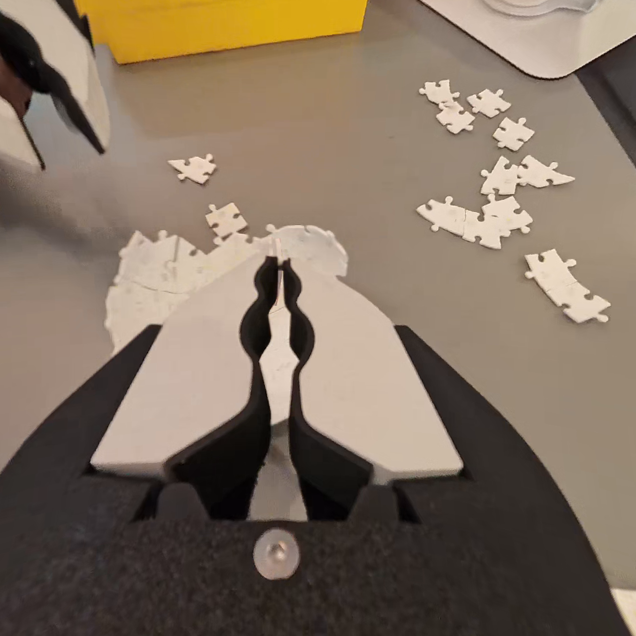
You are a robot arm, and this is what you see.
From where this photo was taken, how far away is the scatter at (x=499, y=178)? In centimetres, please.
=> 32.4 centimetres
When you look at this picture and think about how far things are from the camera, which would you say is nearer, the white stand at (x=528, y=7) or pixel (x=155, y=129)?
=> pixel (x=155, y=129)
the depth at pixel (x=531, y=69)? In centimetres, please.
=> 36.9 centimetres
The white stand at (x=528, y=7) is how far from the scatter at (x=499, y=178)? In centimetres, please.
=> 22.6 centimetres
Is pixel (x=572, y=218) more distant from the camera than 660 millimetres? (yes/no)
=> no
